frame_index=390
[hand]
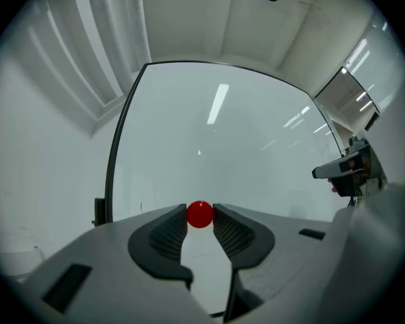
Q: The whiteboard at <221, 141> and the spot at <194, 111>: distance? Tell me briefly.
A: I get 114 mm.
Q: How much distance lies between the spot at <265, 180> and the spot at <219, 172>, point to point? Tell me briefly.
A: 120 mm
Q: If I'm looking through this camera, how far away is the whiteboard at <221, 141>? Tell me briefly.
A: Its depth is about 241 mm.
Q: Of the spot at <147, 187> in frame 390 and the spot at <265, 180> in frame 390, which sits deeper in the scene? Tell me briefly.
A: The spot at <265, 180> in frame 390 is the farther one.
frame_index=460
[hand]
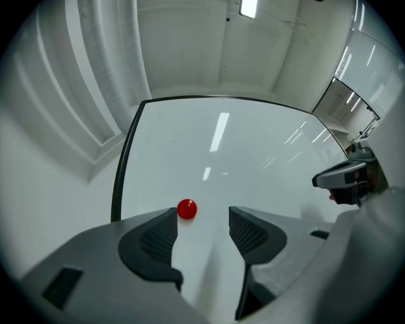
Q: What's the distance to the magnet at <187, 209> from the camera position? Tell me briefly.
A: I'd estimate 145 mm.
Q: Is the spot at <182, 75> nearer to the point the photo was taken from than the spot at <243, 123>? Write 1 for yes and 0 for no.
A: 0
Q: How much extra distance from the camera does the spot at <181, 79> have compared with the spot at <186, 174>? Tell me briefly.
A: My estimate is 1304 mm.
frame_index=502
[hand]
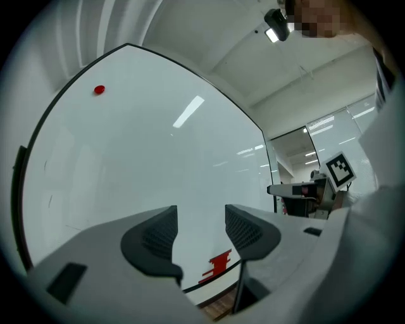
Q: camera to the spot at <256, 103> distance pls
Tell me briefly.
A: The depth is 2427 mm.
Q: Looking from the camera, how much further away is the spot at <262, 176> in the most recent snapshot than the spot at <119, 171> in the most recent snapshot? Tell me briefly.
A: Roughly 408 mm.
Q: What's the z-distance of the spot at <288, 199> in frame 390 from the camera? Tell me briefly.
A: Somewhere near 217 mm.
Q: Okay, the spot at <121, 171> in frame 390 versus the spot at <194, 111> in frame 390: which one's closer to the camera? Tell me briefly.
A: The spot at <121, 171> in frame 390, by the look of it.
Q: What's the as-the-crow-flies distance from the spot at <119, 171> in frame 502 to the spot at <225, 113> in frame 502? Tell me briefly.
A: roughly 503 mm
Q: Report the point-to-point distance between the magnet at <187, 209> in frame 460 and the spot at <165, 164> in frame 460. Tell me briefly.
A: I get 98 mm.
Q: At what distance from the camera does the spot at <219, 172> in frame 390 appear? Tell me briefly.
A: Estimated at 217 mm.
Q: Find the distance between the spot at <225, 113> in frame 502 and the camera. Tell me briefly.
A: Its depth is about 471 mm.
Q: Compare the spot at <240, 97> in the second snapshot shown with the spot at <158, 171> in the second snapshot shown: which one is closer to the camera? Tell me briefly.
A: I'd say the spot at <158, 171> in the second snapshot shown.
